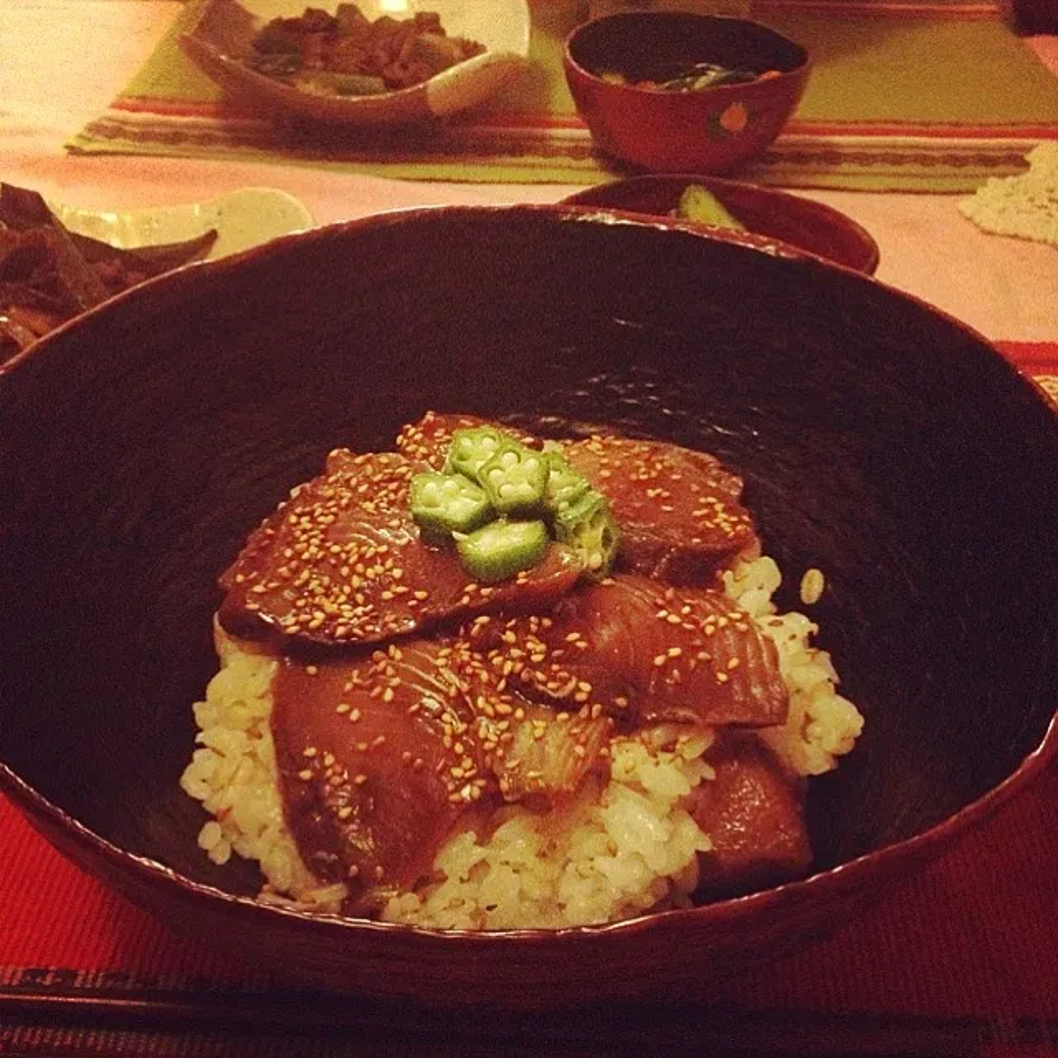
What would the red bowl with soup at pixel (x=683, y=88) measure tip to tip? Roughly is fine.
11 centimetres
